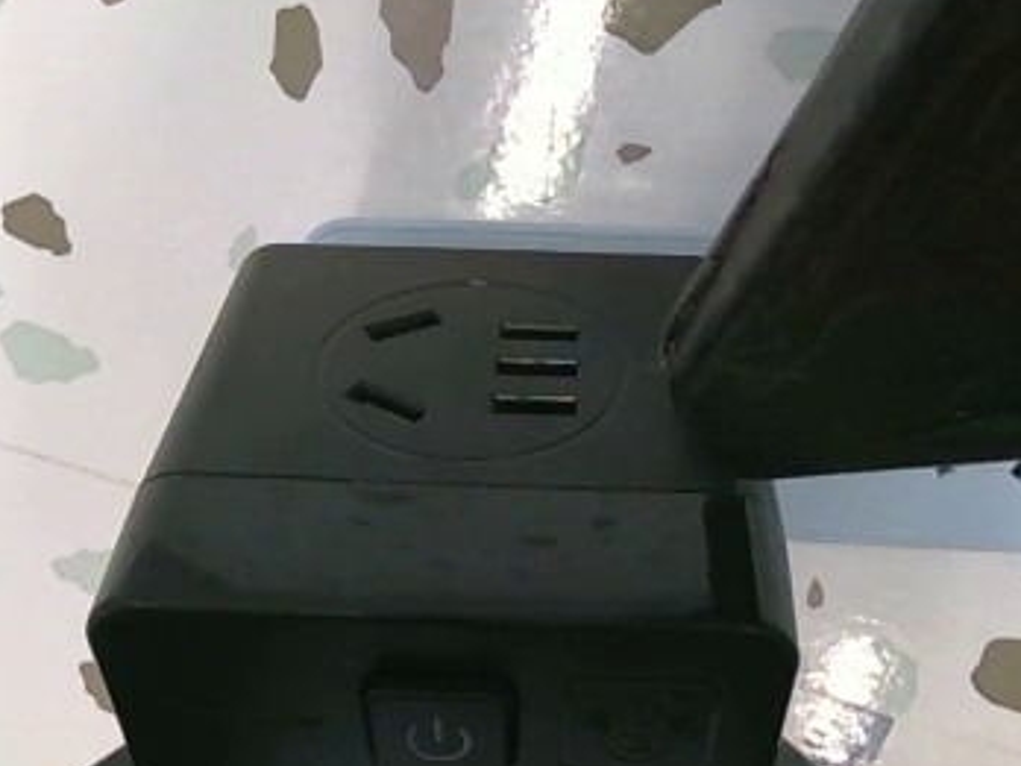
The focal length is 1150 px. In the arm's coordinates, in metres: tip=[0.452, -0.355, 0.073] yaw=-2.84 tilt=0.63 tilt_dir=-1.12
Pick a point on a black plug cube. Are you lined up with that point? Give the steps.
Black plug cube: at (453, 644)
Going straight down, the gripper lands at: (466, 723)
Error right in the picture ≈ 0.007 m
Error up in the picture ≈ 0.028 m
Picture right, in the arm's axes = (cos(yaw), sin(yaw)) = (cos(-2.84), sin(-2.84)) = (-0.955, -0.297)
Picture up, in the arm's axes = (-sin(yaw), cos(yaw)) = (0.297, -0.955)
Move = error right × picture right + error up × picture up = 0.007 × (-0.955, -0.297) + 0.028 × (0.297, -0.955) = (0.002, -0.029) m
Goal = tip + move = (0.452, -0.355) + (0.002, -0.029) = (0.454, -0.384) m
Distance to move = √(0.002² + (-0.029)²) = 0.029 m
Lined up (within 0.02 m)? 0.029 ≥ 0.02, so no
